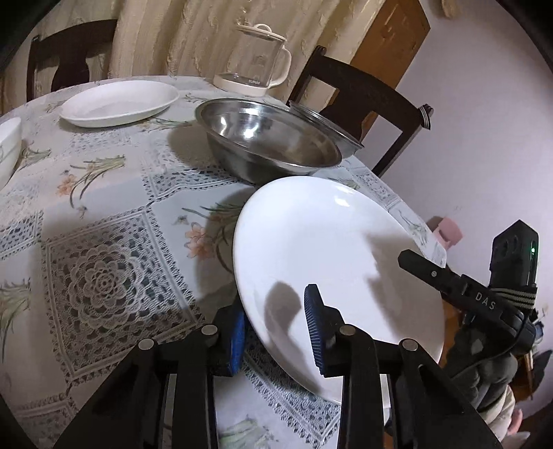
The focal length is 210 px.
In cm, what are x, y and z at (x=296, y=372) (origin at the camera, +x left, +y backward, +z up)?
(-0.9, -8.0, -6.2)

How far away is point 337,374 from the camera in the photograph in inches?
2.51

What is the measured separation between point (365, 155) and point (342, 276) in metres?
2.256

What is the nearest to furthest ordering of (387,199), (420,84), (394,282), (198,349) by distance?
(198,349)
(394,282)
(387,199)
(420,84)

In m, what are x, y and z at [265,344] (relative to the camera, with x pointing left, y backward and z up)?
(0.005, -0.086, -0.050)

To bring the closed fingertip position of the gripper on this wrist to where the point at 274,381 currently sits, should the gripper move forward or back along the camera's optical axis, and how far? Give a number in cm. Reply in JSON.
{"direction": "back", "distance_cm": 2.9}

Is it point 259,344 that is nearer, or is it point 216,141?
point 259,344

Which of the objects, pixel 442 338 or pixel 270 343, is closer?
pixel 270 343

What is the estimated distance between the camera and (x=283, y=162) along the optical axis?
0.545 ft

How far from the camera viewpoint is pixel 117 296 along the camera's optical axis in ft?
0.313

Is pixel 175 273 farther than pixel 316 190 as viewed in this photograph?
No

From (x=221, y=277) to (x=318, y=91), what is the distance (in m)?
1.158

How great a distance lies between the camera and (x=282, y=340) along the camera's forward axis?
102 millimetres

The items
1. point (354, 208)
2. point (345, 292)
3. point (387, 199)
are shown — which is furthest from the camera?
point (387, 199)

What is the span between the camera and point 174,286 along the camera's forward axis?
0.116 metres

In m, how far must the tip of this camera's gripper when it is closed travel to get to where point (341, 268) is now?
0.069

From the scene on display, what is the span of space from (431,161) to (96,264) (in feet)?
7.487

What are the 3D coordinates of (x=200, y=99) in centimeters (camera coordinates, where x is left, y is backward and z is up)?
(14.5, -32.8, 25.5)

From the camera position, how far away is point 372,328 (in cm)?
14.6

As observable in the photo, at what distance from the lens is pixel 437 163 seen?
4.990ft

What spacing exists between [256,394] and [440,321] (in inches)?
6.58

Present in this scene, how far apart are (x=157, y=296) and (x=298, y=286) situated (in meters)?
0.091

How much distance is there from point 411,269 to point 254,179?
0.166 meters

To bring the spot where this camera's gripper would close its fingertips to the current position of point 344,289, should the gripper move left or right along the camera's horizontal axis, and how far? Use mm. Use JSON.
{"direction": "right", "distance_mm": 54}

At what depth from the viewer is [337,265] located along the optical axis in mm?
173

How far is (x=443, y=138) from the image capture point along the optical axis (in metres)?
1.390

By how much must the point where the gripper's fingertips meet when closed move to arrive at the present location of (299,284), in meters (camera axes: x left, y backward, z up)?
(-0.016, -0.013, 0.000)
